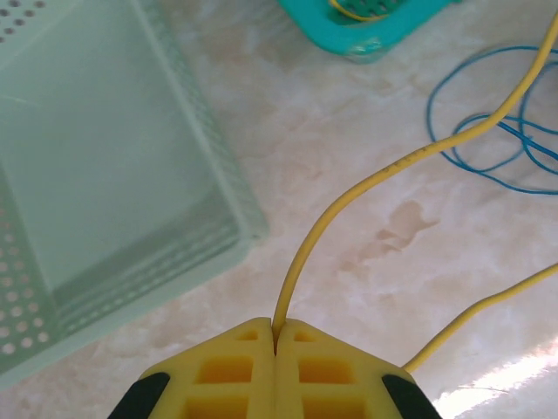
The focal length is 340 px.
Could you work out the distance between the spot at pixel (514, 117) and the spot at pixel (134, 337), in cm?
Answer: 35.8 cm.
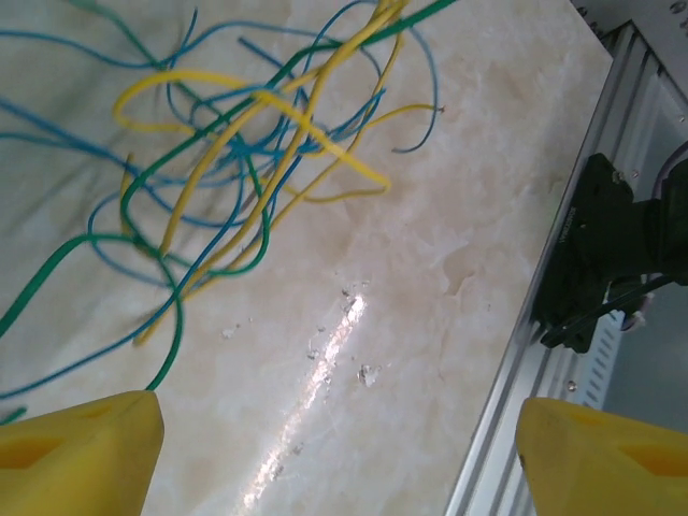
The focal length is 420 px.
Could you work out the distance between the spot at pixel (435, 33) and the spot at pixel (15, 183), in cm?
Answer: 31.7 cm.
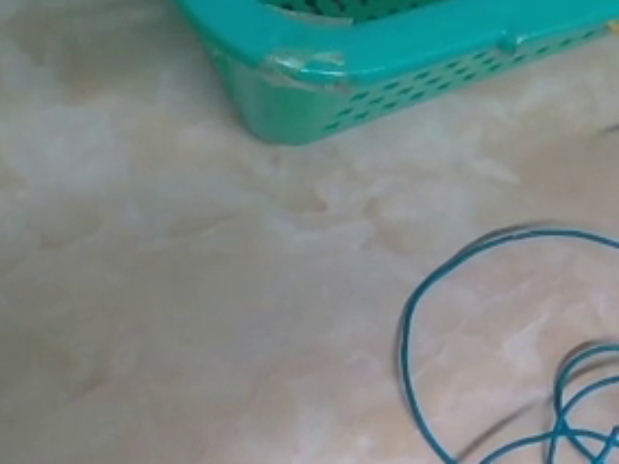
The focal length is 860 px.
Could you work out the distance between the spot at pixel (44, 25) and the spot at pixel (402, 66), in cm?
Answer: 15.7 cm.
